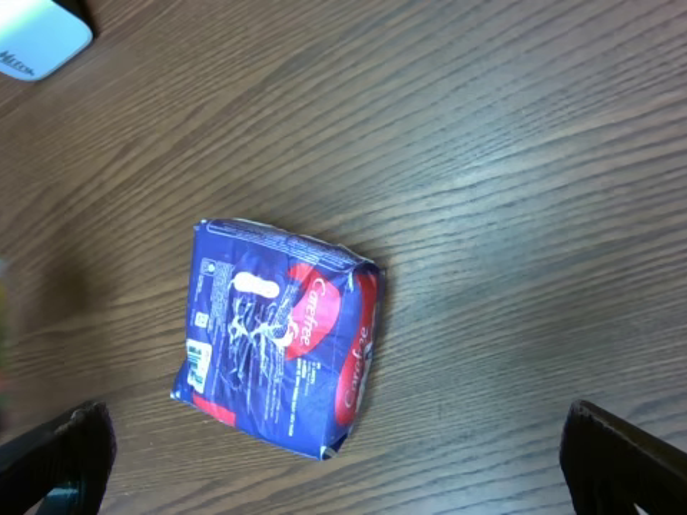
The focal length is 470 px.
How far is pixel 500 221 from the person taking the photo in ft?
0.957

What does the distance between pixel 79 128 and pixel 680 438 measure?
1.616 ft

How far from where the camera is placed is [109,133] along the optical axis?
38.8cm

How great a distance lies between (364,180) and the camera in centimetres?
31.9

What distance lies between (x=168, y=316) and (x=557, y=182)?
0.993 feet

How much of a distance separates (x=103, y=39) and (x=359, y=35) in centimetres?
22.9

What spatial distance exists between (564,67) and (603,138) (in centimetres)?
4.8

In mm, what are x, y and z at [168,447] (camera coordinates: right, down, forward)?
(-145, 157, 380)

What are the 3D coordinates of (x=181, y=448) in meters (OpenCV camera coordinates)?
(-0.133, 0.157, 0.377)

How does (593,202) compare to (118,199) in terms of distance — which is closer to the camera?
(593,202)

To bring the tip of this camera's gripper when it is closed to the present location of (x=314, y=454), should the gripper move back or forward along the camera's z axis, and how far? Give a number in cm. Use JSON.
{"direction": "forward", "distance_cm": 18.1}

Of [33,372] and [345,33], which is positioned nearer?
[345,33]

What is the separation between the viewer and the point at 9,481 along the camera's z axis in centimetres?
6.5

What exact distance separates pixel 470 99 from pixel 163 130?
237mm

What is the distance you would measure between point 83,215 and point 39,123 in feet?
0.325

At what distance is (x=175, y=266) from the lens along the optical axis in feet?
1.219

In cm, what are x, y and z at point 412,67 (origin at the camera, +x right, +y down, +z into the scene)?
(4.6, -12.5, 30.5)

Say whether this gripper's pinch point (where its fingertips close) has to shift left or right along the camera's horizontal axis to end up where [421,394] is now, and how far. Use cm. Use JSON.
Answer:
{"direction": "right", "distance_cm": 5.4}

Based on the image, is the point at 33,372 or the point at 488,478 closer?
the point at 488,478

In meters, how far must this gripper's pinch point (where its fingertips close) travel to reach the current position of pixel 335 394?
0.181

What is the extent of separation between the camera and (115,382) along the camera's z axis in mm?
396

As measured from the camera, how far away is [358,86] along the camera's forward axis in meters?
0.317

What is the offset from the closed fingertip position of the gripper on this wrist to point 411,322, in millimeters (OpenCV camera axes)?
(47, 9, 217)

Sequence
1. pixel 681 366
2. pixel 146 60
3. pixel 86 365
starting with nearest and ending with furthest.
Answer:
1. pixel 681 366
2. pixel 146 60
3. pixel 86 365

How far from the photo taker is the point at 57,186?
1.342ft

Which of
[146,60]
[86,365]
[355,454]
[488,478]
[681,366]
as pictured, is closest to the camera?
[681,366]

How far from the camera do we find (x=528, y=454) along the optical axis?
0.955ft
